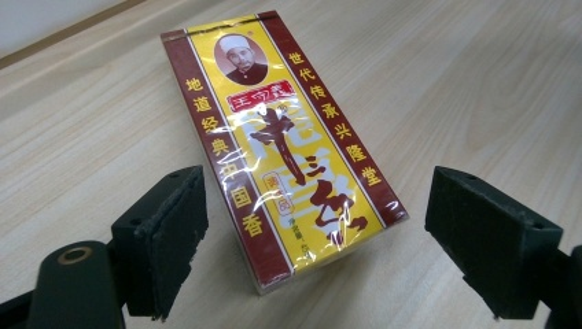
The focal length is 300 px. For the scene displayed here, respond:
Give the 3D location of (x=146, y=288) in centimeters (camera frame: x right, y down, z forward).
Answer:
(-3.1, 2.7, 6.3)

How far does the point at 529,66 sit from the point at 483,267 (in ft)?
0.599

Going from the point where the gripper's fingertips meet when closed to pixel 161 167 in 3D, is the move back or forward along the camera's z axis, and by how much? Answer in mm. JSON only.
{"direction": "forward", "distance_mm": 18}

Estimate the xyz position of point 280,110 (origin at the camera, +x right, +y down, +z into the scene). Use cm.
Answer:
(-0.4, -2.2, 12.2)

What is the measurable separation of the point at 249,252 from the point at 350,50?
0.138m

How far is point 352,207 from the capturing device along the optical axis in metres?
0.105

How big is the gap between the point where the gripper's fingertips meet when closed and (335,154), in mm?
13

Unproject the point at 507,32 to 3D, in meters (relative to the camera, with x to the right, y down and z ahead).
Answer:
(0.152, -0.092, 0.205)

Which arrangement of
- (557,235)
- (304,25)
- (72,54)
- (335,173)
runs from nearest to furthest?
(557,235) → (335,173) → (72,54) → (304,25)

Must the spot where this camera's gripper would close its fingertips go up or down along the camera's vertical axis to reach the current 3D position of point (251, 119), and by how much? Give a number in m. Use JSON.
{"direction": "up", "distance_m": 0.024}

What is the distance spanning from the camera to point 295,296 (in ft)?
0.367

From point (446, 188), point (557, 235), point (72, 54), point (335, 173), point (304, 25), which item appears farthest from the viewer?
point (304, 25)

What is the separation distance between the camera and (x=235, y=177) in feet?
0.348

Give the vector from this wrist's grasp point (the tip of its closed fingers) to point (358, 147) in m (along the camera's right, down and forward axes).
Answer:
(0.017, -0.013, 0.005)

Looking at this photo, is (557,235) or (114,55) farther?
(114,55)

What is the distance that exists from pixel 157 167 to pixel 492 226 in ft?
0.402

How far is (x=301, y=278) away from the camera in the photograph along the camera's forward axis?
115 mm

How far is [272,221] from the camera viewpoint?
10.0cm

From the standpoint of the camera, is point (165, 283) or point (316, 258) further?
point (316, 258)

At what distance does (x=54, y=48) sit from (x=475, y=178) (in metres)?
0.200

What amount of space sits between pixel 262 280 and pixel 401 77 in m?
0.139

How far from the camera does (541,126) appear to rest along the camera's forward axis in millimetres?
167

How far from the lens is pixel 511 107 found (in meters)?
0.171

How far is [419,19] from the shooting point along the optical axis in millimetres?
200

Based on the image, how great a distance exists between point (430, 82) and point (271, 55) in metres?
0.098

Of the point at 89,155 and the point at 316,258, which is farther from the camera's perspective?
the point at 89,155

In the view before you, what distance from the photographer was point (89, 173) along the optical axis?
12.5 cm
